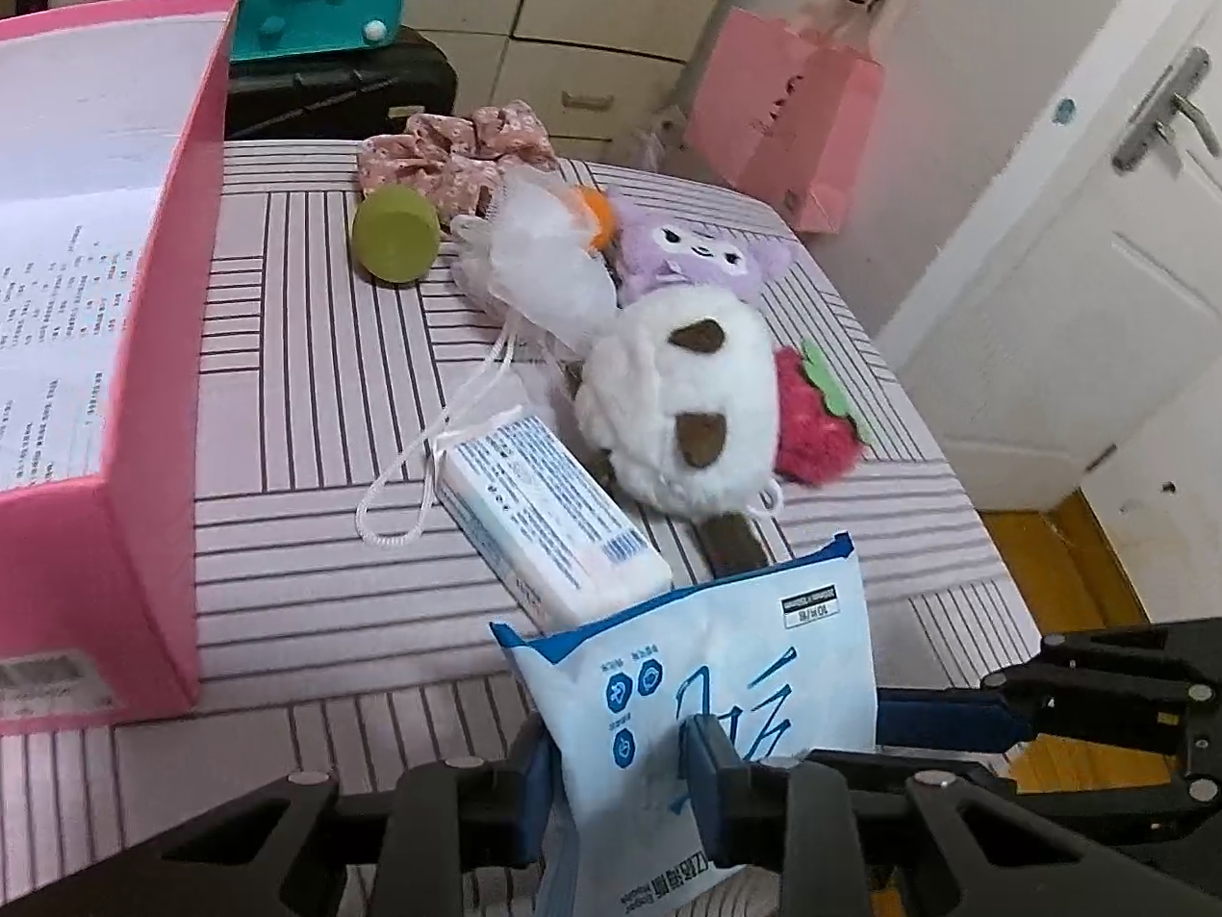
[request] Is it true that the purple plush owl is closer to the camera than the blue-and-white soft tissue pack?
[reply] no
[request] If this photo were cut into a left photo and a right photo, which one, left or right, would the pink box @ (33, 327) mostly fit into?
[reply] left
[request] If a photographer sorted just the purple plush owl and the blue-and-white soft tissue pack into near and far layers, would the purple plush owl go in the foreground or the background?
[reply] the background
